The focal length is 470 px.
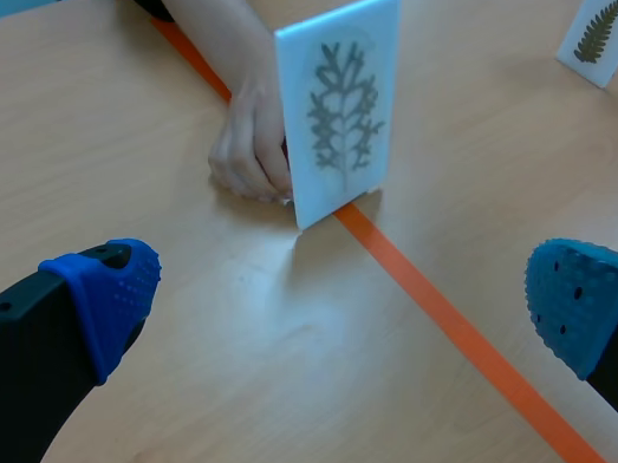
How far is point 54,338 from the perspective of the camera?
8.0 centimetres

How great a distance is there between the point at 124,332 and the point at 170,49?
46.0cm

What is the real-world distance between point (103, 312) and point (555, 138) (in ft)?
1.486

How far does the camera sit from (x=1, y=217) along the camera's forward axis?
1.177 ft

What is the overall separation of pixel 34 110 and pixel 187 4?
6.85 inches

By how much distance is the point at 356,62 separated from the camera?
0.929ft

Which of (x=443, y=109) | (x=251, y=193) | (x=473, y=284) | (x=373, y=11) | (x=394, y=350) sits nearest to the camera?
(x=373, y=11)

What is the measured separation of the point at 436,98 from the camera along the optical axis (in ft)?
1.517

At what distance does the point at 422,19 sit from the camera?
54.4 centimetres

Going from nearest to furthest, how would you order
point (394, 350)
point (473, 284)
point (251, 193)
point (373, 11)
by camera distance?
point (373, 11) < point (394, 350) < point (473, 284) < point (251, 193)

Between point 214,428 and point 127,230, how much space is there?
166 mm

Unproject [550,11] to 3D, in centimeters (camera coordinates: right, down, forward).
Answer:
(29.6, -27.1, 57.0)

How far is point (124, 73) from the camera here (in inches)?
18.28

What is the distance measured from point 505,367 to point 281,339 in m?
0.148

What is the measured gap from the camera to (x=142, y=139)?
41.3 centimetres

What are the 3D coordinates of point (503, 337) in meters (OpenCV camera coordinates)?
(0.134, 0.073, 0.317)

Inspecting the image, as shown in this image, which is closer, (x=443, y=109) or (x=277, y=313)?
(x=277, y=313)

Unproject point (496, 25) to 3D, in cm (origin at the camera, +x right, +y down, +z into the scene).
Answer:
(22.0, -24.2, 54.5)

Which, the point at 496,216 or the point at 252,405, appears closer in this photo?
the point at 252,405

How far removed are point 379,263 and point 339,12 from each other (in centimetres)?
17.5

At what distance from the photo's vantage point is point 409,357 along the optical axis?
306 millimetres

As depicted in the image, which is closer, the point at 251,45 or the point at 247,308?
the point at 247,308

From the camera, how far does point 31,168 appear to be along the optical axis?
15.30 inches
